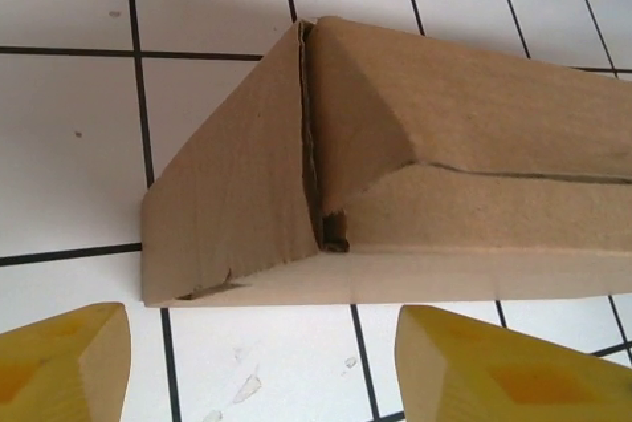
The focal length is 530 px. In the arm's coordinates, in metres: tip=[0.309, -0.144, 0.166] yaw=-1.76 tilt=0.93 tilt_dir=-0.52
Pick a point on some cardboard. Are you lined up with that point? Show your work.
Cardboard: pixel (382, 165)
Where the gripper would land if it went straight down: (117, 345)
Error right in the image ≈ 0.011 m
Error up in the image ≈ 0.026 m
Image right, in the arm's axes = (cos(yaw), sin(yaw)) = (cos(-1.76), sin(-1.76)) = (-0.188, -0.982)
Image up, in the arm's axes = (-sin(yaw), cos(yaw)) = (0.982, -0.188)
Move = error right × image right + error up × image up = 0.011 × (-0.188, -0.982) + 0.026 × (0.982, -0.188) = (0.023, -0.016) m
Target = tip + move = (0.309, -0.144) + (0.023, -0.016) = (0.332, -0.160) m
Length of the move = √(0.023² + (-0.016)²) = 0.028 m
Lined up (within 0.02 m)? 0.028 ≥ 0.02, so no
